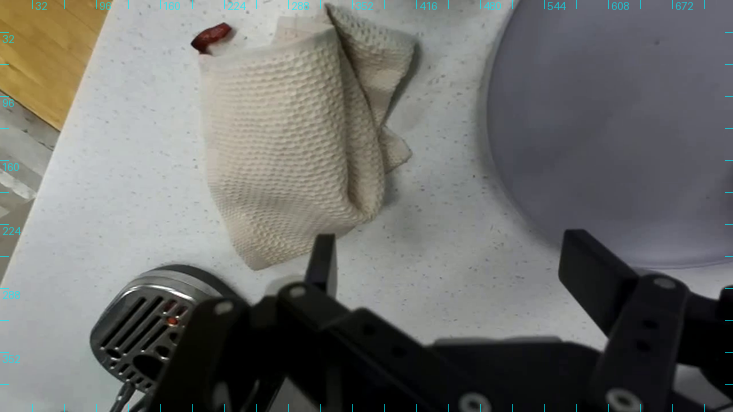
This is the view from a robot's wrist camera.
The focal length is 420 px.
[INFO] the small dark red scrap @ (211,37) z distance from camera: 291 millimeters.
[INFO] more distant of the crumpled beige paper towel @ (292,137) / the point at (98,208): The point at (98,208).
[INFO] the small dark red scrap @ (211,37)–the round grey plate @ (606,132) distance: 281 millimeters.
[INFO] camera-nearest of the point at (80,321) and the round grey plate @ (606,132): The round grey plate @ (606,132).
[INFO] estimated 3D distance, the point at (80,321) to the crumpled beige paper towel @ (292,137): 433 millimeters.
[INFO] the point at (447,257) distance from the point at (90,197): 341 millimeters.
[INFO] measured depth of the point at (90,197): 400 millimeters.
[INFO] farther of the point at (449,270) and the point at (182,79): The point at (449,270).
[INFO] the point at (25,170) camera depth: 1543 millimeters.
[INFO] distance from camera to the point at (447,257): 367 millimeters.
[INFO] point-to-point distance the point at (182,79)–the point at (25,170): 1662 millimeters.
